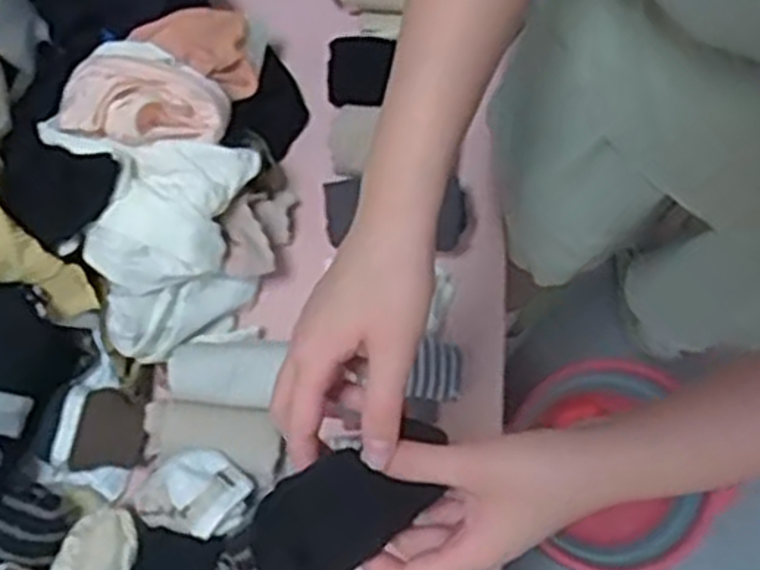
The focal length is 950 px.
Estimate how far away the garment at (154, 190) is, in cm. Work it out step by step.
Edge pixels: (111, 41), (209, 327)
Actual size ≈ 23.1 cm
Apparent size = √((209 − 111)² + (327 − 41)²) = 302 px
Distance = focal length × actual size / apparent size = 950 × 23.1 / 302 = 72.7 cm
